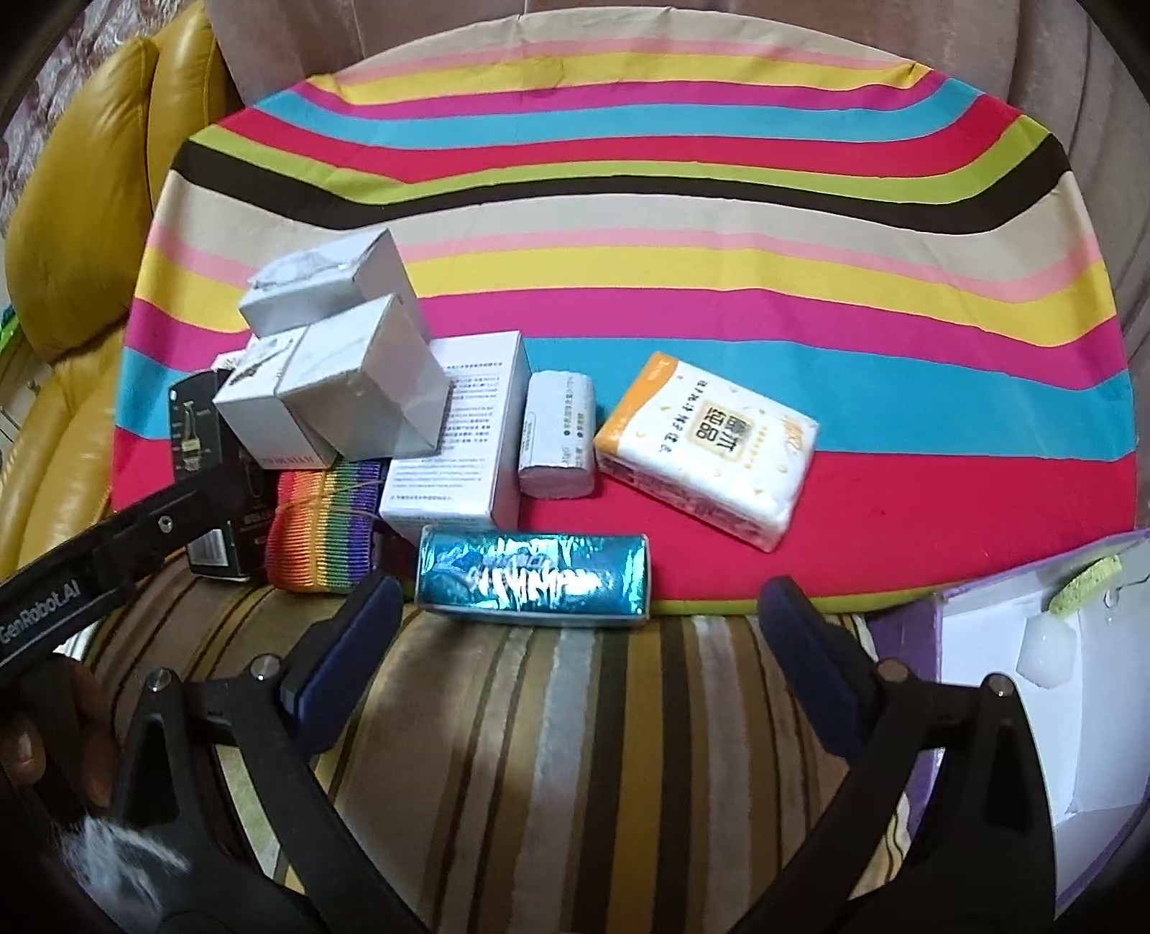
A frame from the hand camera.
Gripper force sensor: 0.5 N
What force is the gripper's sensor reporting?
0.5 N

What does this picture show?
Several small boxes, a tissue pack, a shiny teal pack and a rainbow-striped item sit on a brightly striped cloth, with black gripper jaws in front.

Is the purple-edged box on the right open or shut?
Open

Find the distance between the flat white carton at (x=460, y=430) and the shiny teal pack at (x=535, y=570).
59 mm

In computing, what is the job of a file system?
It organizes how files are stored and found on a storage device.

